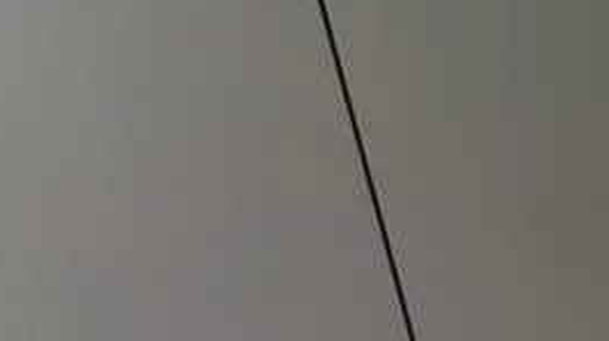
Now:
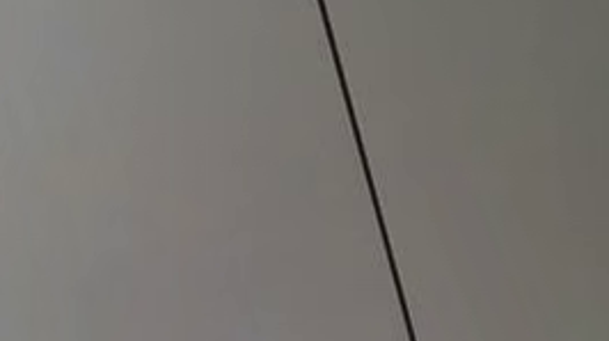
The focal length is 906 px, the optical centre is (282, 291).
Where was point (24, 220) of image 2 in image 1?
[24, 220]
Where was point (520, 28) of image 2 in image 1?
[520, 28]
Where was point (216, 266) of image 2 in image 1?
[216, 266]
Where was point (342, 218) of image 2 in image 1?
[342, 218]
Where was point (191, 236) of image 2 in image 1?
[191, 236]
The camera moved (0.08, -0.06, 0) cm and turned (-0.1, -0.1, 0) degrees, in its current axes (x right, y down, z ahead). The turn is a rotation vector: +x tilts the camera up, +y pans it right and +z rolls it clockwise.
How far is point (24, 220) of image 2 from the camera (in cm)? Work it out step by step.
Match in image 1: (24, 220)
Lens distortion: small
Without the rotation = (24, 220) rotated by (0.1, 0.1, 0) degrees = (26, 218)
Disparity in x = 26 - 24 = 2 px, too small to triangulate
Depth ≈ 45.8 cm
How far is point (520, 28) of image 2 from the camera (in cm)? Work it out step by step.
Match in image 1: (520, 28)
Lens distortion: small
Without the rotation = (520, 28) rotated by (0.1, 0.1, 0) degrees = (522, 26)
Disparity in x = 522 - 520 = 2 px, too small to triangulate
Depth ≈ 57.3 cm
